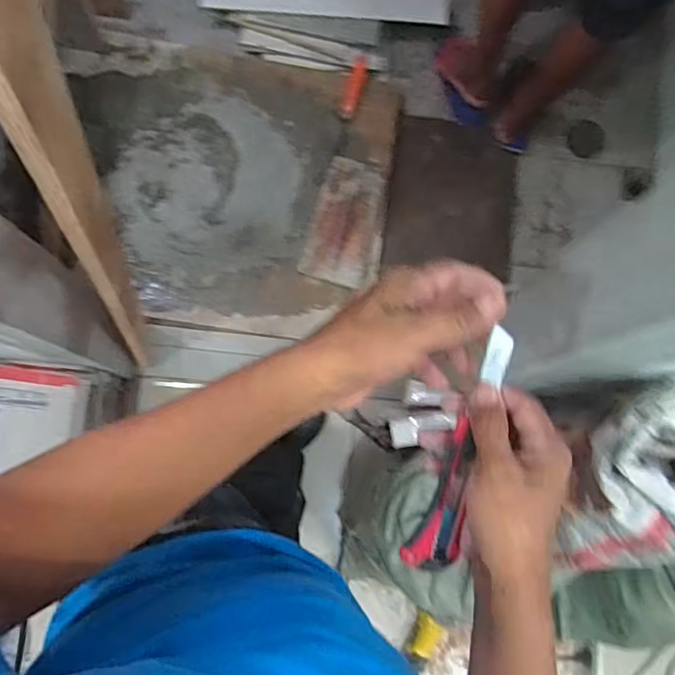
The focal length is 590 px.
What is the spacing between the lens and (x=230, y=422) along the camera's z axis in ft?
1.176

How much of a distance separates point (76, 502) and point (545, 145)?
1584 mm

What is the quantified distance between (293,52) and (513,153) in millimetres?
632

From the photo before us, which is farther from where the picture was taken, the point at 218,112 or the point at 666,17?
the point at 666,17

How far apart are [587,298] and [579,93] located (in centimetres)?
107.2

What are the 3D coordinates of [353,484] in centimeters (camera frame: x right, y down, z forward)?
(3.8, 36.5, 140.2)

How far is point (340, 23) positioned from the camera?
1579 mm

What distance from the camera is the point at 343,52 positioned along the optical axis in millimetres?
1593

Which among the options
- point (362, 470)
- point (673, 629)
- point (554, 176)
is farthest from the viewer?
point (554, 176)

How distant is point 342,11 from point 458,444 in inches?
56.19

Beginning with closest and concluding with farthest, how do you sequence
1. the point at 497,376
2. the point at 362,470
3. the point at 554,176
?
the point at 497,376 → the point at 362,470 → the point at 554,176

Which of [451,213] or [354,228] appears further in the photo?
[451,213]

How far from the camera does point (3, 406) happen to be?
115.9 centimetres

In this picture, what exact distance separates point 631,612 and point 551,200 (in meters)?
1.052

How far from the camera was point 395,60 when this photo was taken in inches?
65.41

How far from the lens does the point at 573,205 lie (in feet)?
5.155

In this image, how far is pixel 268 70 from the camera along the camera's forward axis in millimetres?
1492

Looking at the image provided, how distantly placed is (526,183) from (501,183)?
67mm

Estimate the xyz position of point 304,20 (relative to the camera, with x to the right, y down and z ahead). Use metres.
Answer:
(-0.083, -0.780, 1.569)

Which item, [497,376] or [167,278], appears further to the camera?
[167,278]

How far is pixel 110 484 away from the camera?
1.094 feet

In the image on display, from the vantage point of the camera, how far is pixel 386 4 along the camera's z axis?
154.4 centimetres

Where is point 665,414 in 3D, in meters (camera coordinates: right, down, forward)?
(0.394, 0.096, 0.705)
